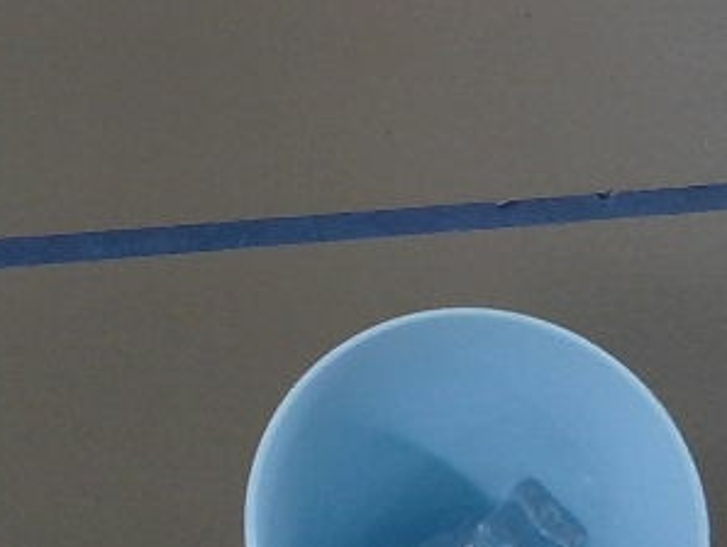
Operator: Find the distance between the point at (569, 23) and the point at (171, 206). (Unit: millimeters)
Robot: roughly 145mm
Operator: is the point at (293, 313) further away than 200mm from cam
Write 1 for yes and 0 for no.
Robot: 1
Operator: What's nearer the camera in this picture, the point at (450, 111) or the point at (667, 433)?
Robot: the point at (667, 433)
